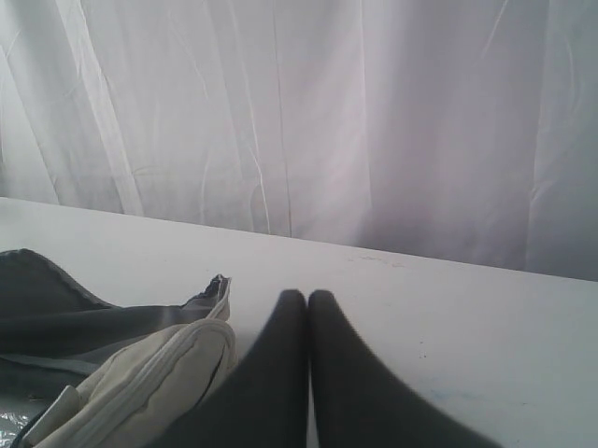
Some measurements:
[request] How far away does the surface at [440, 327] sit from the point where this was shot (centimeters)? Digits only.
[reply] 58.3
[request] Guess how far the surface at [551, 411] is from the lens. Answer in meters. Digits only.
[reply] 0.463
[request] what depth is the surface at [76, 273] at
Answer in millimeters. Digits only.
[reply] 771
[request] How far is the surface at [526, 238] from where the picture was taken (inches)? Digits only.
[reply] 28.5
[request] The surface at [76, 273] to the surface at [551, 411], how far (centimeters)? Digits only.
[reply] 69.9
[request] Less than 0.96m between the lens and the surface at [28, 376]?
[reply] yep
